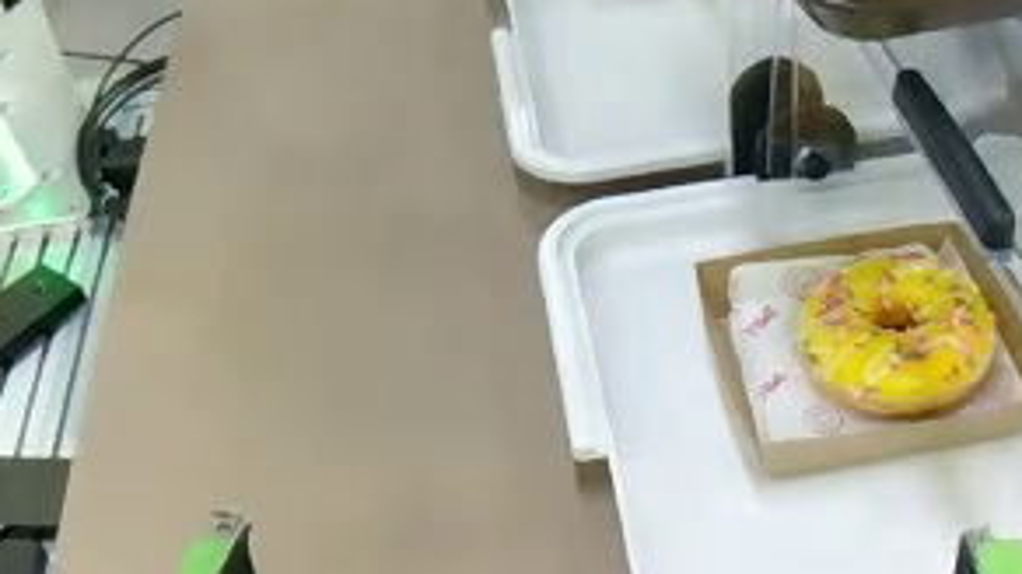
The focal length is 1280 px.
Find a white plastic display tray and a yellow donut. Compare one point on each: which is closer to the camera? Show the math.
White plastic display tray: pixel (610, 71), depth ≈ 84.0 cm
Yellow donut: pixel (901, 334), depth ≈ 57.8 cm
Compare the depths: 57.8 < 84.0
Closer to the camera: yellow donut
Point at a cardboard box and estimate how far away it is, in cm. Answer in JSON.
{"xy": [960, 428], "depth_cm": 54.8}
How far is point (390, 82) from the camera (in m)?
0.87
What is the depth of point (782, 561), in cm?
52.1
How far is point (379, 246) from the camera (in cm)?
73.4
